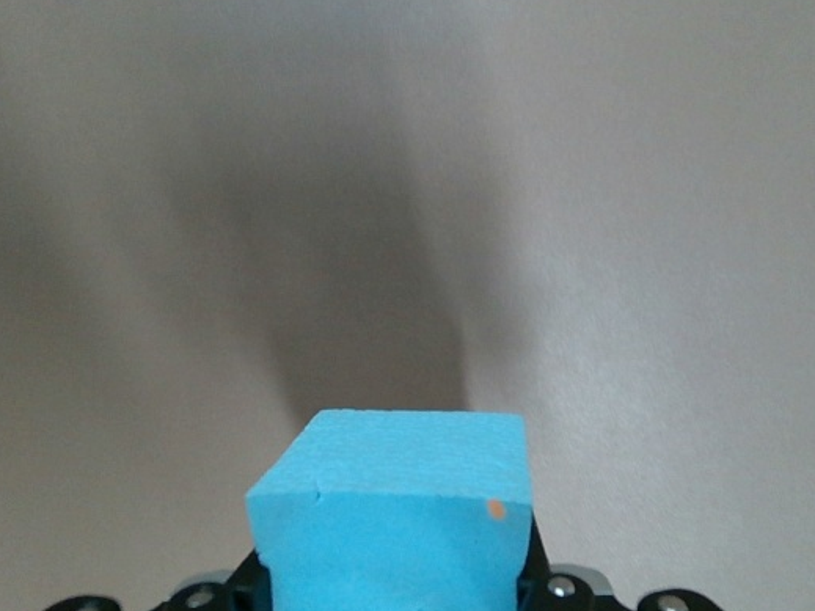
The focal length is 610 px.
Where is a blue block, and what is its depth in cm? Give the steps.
Pixel: (391, 517)
Edge pixels: (256, 546), (526, 546)
Size in the image = 526 - 256 = 270 px
True size ~ 5.3 cm
Depth = focal length * true size / size in the image = 610 * 5.3 / 270 = 12.0 cm
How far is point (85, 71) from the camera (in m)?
0.23
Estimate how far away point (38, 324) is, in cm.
24.3
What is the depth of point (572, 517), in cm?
24.2
